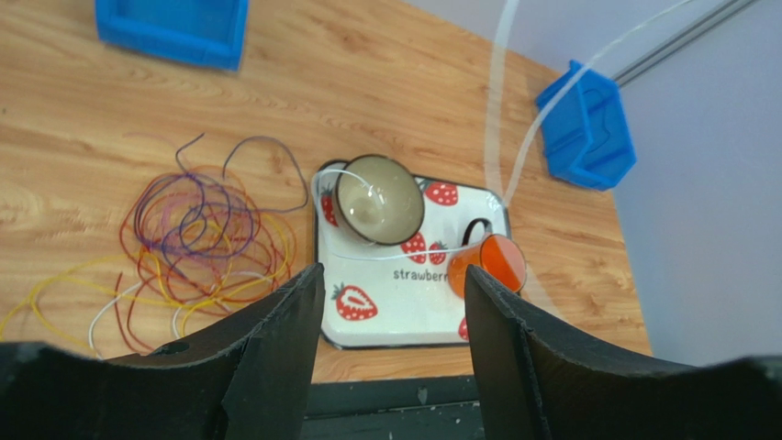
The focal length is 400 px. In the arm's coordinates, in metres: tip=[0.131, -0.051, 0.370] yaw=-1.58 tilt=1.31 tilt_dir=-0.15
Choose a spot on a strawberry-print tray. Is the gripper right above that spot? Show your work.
Strawberry-print tray: at (395, 307)
Spot straight below the gripper: (241, 349)
Offset right in the picture ≈ 0.196 m
Offset up in the picture ≈ 0.067 m
Picture right, in the arm's axes = (cos(yaw), sin(yaw)) = (cos(-1.58), sin(-1.58)) = (-0.009, -1.000)
Picture up, in the arm's axes = (-sin(yaw), cos(yaw)) = (1.000, -0.009)
Move = offset right · picture right + offset up · picture up = 0.196 · (-0.009, -1.000) + 0.067 · (1.000, -0.009) = (0.065, -0.197) m
New position = tip + move = (0.131, -0.051) + (0.065, -0.197) = (0.196, -0.248) m
Length of the move = √(0.065² + (-0.197)²) = 0.207 m
Lined up (within 0.02 m)? 0.207 ≥ 0.02, so no
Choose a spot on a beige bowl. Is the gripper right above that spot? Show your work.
Beige bowl: at (381, 208)
Spot straight below the gripper: (241, 349)
Offset right in the picture ≈ 0.160 m
Offset up in the picture ≈ 0.204 m
Picture right, in the arm's axes = (cos(yaw), sin(yaw)) = (cos(-1.58), sin(-1.58)) = (-0.009, -1.000)
Picture up, in the arm's axes = (-sin(yaw), cos(yaw)) = (1.000, -0.009)
Move = offset right · picture right + offset up · picture up = 0.160 · (-0.009, -1.000) + 0.204 · (1.000, -0.009) = (0.203, -0.162) m
New position = tip + move = (0.131, -0.051) + (0.203, -0.162) = (0.334, -0.213) m
Length of the move = √(0.203² + (-0.162)²) = 0.260 m
Lined up (within 0.02 m)? 0.260 ≥ 0.02, so no
